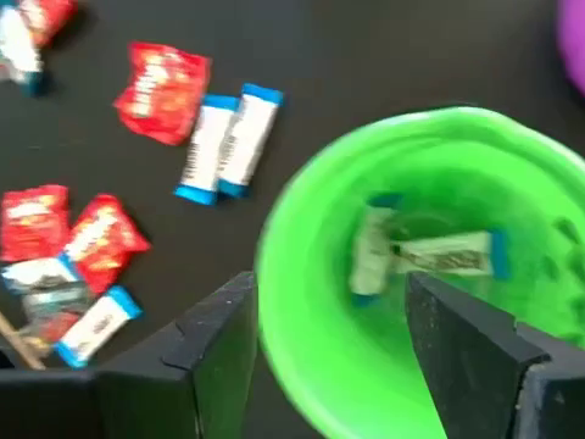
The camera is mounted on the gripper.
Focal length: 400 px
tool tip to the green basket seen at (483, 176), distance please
About 15.3 cm

